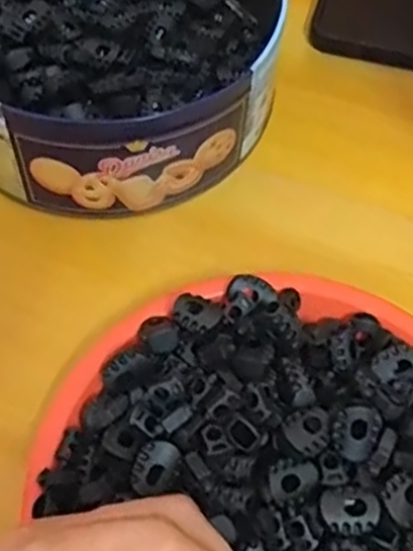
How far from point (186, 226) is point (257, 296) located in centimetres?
7.1

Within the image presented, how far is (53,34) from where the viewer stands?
0.369m

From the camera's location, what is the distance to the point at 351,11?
0.447m

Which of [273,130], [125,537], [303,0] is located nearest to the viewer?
[125,537]

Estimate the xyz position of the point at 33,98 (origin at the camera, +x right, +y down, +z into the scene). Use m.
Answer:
(-0.087, -0.089, 0.360)

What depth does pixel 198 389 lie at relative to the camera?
294 mm

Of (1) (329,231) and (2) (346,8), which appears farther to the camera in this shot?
(2) (346,8)

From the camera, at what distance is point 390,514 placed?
27.9cm

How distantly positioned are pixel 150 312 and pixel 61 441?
2.65 inches

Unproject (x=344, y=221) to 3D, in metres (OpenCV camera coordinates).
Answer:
(0.074, -0.029, 0.393)

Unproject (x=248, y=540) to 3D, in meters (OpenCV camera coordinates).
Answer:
(0.016, 0.099, 0.283)

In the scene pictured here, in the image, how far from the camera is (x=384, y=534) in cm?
27.7

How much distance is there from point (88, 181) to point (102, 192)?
0.011m

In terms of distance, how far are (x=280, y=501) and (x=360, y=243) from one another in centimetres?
15.4

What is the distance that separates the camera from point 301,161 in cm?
40.7

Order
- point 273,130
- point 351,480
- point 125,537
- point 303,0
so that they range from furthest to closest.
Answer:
point 303,0 → point 273,130 → point 351,480 → point 125,537

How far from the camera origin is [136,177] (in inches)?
13.79

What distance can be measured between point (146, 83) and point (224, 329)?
142 millimetres

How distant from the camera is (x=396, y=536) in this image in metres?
0.279

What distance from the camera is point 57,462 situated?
296mm

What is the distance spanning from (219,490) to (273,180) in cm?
18.0

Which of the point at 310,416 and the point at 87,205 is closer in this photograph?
the point at 310,416

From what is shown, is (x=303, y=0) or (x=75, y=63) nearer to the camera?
(x=75, y=63)
